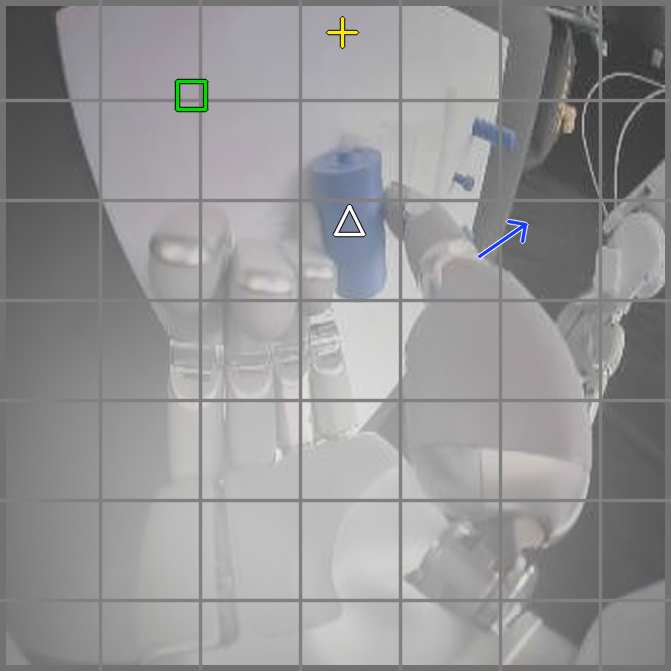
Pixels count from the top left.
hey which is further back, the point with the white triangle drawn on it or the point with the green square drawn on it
Farther: the point with the white triangle drawn on it
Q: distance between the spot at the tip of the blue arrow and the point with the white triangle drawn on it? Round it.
187cm or so.
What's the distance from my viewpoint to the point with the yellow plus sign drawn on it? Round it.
8cm, roughly.
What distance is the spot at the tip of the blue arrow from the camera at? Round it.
138cm.
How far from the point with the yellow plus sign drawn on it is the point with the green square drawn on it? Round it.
I get 7cm.
